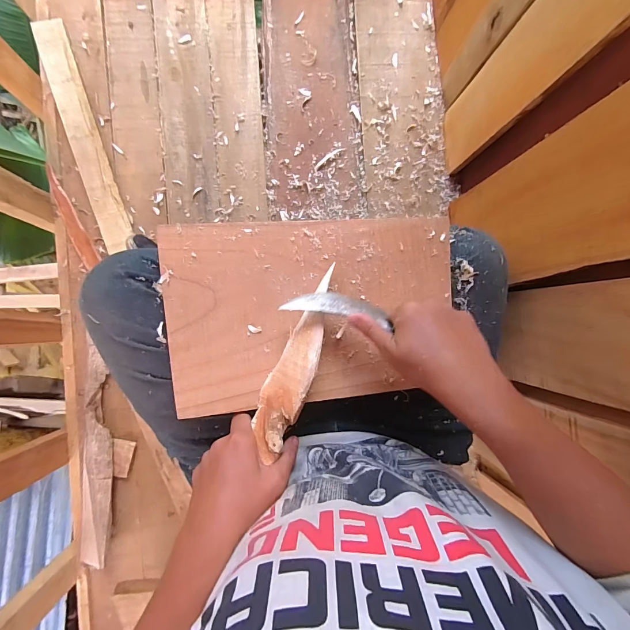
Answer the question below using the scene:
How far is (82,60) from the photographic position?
60.5cm

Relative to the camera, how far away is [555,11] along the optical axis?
0.390 m

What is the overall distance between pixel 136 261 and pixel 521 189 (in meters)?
0.484

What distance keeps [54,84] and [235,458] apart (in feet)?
2.234

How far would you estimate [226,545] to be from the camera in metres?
0.303

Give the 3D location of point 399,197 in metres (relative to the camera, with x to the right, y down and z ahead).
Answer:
(0.157, -0.217, 0.647)

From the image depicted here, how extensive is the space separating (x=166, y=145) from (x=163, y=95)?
90 mm

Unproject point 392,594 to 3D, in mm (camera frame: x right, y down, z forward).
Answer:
(46, 165, 207)

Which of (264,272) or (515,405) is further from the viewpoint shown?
(264,272)

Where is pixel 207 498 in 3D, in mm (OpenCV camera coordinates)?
(-100, 170, 324)

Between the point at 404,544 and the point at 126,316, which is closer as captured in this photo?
the point at 404,544

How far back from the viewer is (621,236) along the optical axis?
0.333 meters

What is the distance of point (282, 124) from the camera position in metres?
0.642

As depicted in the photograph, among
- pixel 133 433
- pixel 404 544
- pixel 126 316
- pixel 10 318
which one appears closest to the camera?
pixel 404 544

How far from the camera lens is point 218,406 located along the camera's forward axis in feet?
1.263

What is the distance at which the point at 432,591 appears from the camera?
212 millimetres

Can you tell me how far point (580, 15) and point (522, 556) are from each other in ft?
1.673

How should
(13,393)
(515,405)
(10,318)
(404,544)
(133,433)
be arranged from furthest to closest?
(13,393) > (133,433) > (10,318) > (515,405) > (404,544)

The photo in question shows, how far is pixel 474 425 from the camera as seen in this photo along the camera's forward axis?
0.970 feet

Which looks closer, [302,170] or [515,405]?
[515,405]

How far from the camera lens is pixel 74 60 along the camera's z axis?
0.601 meters

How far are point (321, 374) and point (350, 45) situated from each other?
62.8 centimetres

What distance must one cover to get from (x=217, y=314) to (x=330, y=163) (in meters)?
0.410
